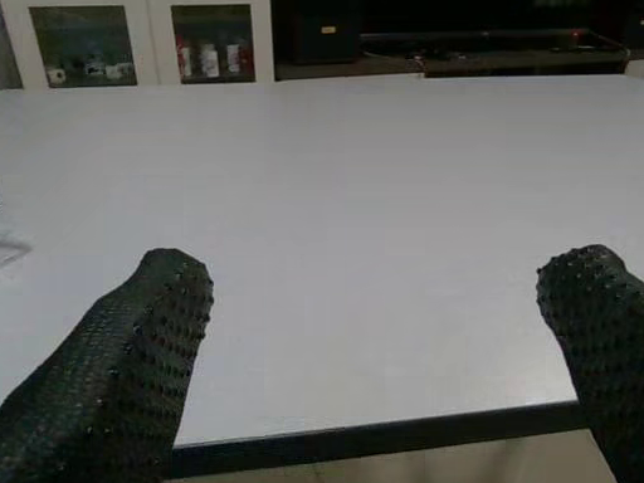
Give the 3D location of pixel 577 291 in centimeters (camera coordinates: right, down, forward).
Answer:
(4.6, 0.9, 9.0)

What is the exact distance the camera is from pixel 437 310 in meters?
0.227

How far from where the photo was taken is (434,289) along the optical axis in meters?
0.241

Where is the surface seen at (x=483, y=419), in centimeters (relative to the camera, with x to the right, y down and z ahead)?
(5.7, 6.2, 17.5)

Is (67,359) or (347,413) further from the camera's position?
(347,413)

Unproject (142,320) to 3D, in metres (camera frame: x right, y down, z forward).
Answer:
(-0.026, 0.011, 0.074)

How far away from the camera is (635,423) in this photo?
0.073 metres

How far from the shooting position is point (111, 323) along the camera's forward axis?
7.2cm

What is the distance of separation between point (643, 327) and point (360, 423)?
0.115m

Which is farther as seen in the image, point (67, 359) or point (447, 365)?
point (447, 365)

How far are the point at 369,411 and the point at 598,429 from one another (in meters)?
0.101

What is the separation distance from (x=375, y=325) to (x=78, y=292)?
13.7cm

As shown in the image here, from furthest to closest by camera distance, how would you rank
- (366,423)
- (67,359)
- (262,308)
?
(262,308)
(366,423)
(67,359)

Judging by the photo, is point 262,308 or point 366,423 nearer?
point 366,423

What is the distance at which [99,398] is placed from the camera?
62mm

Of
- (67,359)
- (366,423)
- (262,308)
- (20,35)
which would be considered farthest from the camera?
(20,35)

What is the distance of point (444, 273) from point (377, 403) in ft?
0.314

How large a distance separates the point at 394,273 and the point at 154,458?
19.0 cm

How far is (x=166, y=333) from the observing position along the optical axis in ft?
0.266

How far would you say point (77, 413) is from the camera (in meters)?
0.060

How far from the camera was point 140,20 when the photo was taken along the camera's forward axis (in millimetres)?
1290

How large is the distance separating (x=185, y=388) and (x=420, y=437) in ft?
0.377

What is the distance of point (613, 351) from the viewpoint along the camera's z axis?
79mm
